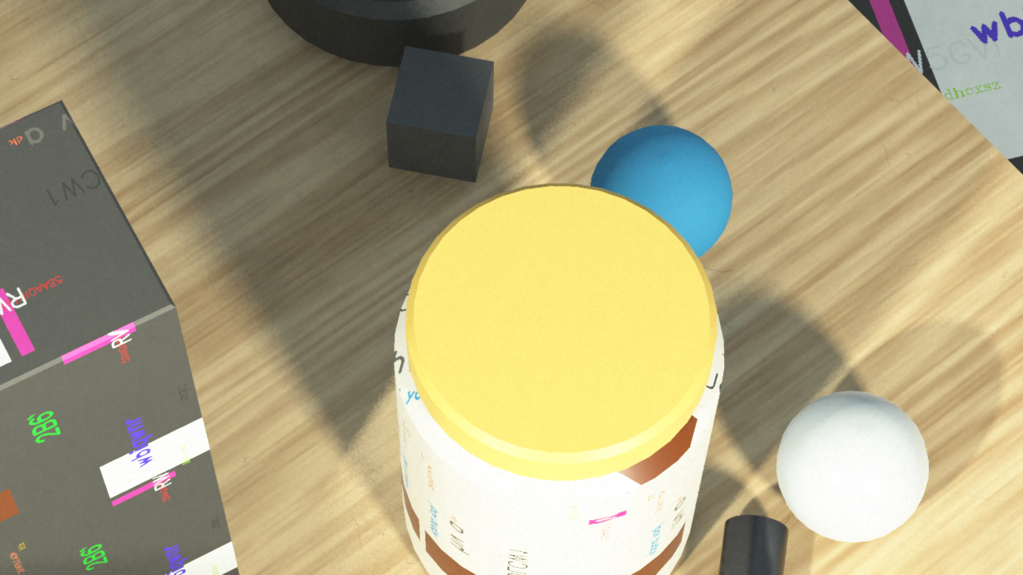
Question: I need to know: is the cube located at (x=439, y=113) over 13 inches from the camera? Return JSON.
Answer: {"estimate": true}

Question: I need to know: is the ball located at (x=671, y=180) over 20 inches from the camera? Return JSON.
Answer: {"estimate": true}

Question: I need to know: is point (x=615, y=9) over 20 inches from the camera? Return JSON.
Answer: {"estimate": true}

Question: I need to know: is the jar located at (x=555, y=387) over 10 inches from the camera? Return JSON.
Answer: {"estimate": true}

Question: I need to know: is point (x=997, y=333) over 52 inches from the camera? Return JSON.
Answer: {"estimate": false}

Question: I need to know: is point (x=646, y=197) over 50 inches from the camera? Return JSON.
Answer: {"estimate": false}

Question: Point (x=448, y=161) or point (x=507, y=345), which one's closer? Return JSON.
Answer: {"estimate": "point (x=507, y=345)"}

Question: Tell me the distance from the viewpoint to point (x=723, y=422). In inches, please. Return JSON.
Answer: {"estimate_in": 29.3}

